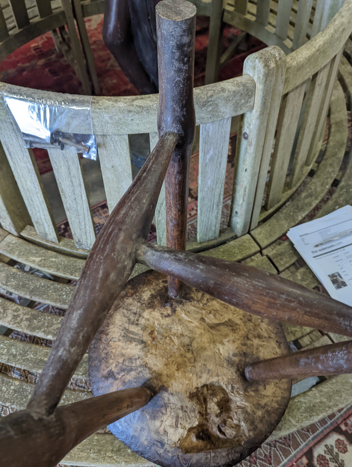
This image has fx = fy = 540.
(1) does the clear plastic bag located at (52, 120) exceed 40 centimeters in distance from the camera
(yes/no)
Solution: yes
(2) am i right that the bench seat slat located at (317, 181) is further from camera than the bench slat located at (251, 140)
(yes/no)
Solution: yes
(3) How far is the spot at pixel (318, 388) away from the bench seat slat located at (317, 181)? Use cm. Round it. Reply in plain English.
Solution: Just about 57 centimeters.
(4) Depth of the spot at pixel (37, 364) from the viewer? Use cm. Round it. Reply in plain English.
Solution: 120 centimeters, roughly.
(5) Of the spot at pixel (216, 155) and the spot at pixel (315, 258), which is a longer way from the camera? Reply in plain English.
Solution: The more distant is the spot at pixel (315, 258).
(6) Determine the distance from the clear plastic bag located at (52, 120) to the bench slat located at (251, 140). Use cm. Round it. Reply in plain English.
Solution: roughly 43 centimeters
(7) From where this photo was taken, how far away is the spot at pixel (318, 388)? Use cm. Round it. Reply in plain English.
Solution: It's roughly 119 centimeters from the lens.
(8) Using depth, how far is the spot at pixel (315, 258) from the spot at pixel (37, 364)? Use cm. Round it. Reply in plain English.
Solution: About 71 centimeters, straight-line.
